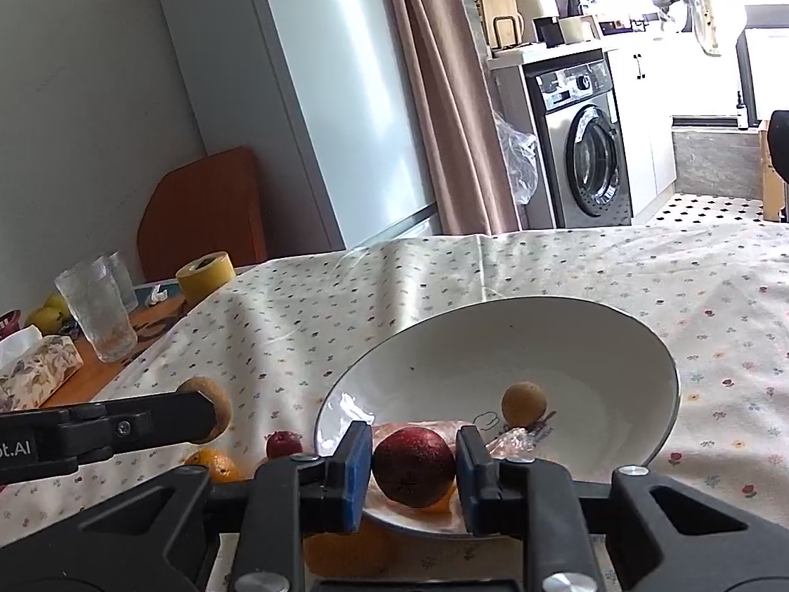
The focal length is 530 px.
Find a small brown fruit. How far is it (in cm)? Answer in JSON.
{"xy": [525, 402], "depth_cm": 29.2}
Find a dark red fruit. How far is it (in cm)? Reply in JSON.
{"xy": [415, 465], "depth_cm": 11.9}
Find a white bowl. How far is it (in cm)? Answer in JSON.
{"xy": [606, 377], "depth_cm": 30.0}
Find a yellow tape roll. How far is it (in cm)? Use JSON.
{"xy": [209, 272], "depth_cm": 65.6}
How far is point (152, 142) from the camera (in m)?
1.317
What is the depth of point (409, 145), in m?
1.299
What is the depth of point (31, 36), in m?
0.983
